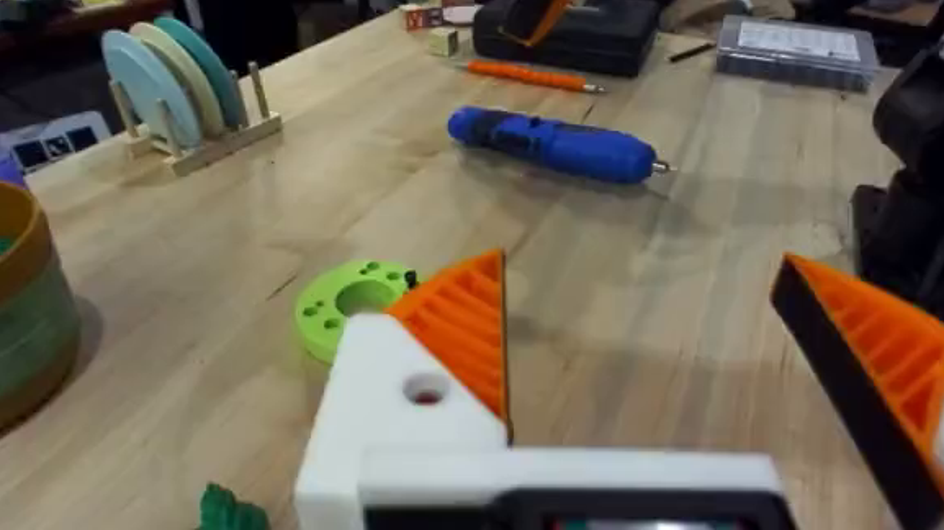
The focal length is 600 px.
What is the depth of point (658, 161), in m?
0.58
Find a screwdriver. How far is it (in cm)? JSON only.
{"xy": [602, 154], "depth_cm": 53.5}
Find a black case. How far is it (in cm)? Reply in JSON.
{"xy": [599, 38], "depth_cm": 75.4}
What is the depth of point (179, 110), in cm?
53.2
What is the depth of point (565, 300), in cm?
42.5
